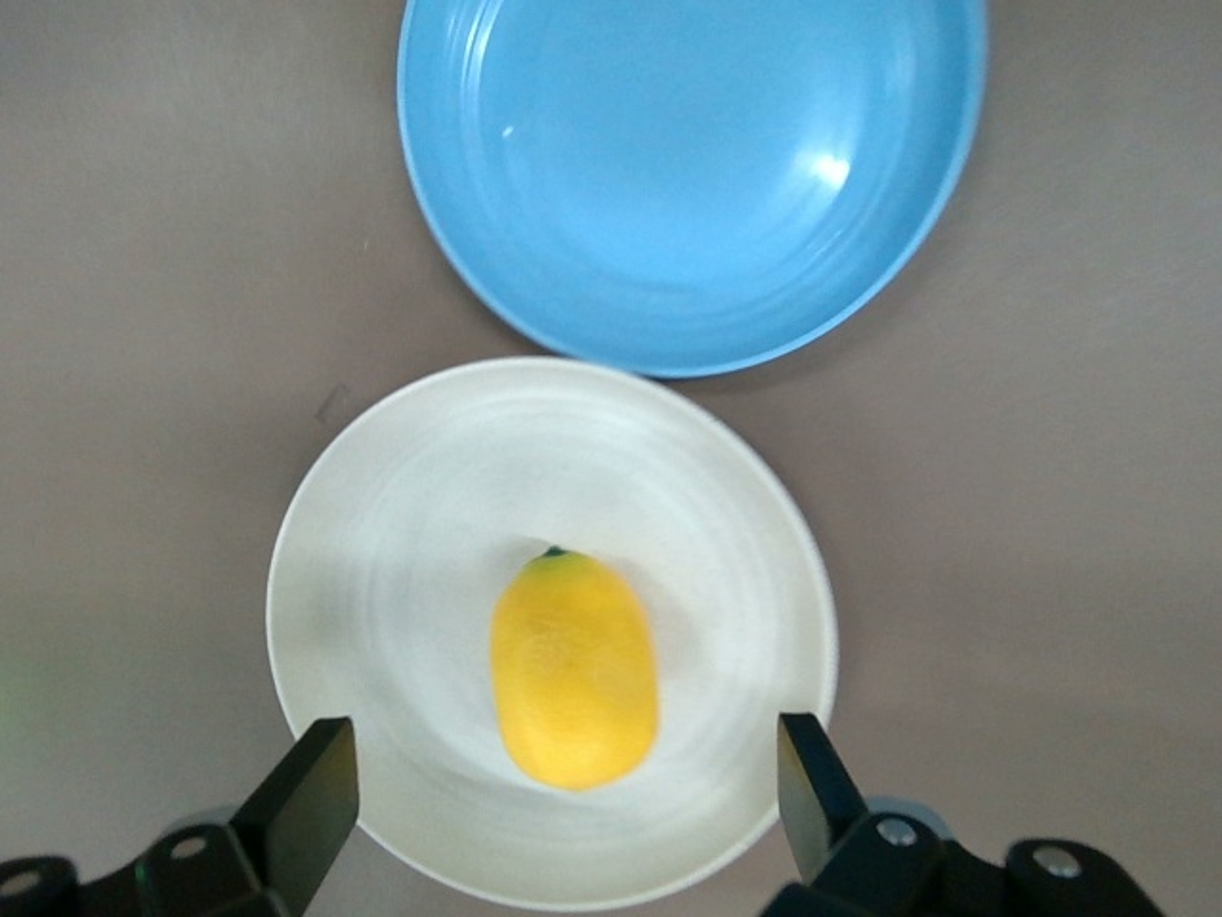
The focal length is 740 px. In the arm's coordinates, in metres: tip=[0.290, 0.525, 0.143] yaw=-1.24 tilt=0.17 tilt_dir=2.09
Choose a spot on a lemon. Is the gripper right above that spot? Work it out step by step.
Lemon: pixel (573, 669)
Spot straight below the gripper: (643, 557)
Offset right in the picture ≈ -0.018 m
Offset up in the picture ≈ -0.024 m
Picture right, in the arm's axes = (cos(yaw), sin(yaw)) = (cos(-1.24), sin(-1.24)) = (0.325, -0.946)
Picture up, in the arm's axes = (-sin(yaw), cos(yaw)) = (0.946, 0.325)
Move = offset right × picture right + offset up × picture up = -0.018 × (0.325, -0.946) + (-0.024) × (0.946, 0.325) = (-0.029, 0.009) m
Target = tip + move = (0.290, 0.525) + (-0.029, 0.009) = (0.261, 0.534) m
Distance to move = √((-0.029)² + 0.009²) = 0.030 m
Lined up (within 0.02 m)? 0.030 ≥ 0.02, so no
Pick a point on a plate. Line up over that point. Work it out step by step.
Plate: pixel (382, 554)
Spot straight below the gripper: (643, 557)
Offset right in the picture ≈ -0.110 m
Offset up in the picture ≈ 0.000 m
Picture right, in the arm's axes = (cos(yaw), sin(yaw)) = (cos(-1.24), sin(-1.24)) = (0.325, -0.946)
Picture up, in the arm's axes = (-sin(yaw), cos(yaw)) = (0.946, 0.325)
Move = offset right × picture right + offset up × picture up = -0.110 × (0.325, -0.946) + 0.000 × (0.946, 0.325) = (-0.036, 0.104) m
Target = tip + move = (0.290, 0.525) + (-0.036, 0.104) = (0.254, 0.629) m
Distance to move = √((-0.036)² + 0.104²) = 0.110 m
Lined up before moving (within 0.02 m)? 0.110 ≥ 0.02, so no
